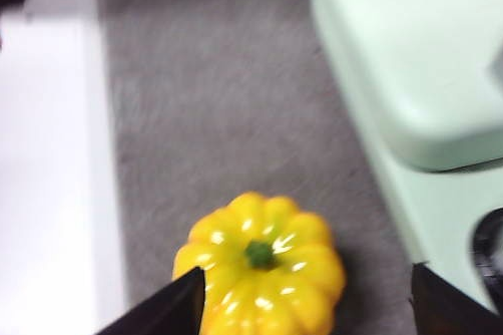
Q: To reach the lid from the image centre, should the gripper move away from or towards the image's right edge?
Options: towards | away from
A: towards
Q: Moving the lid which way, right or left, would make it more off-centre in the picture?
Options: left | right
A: right
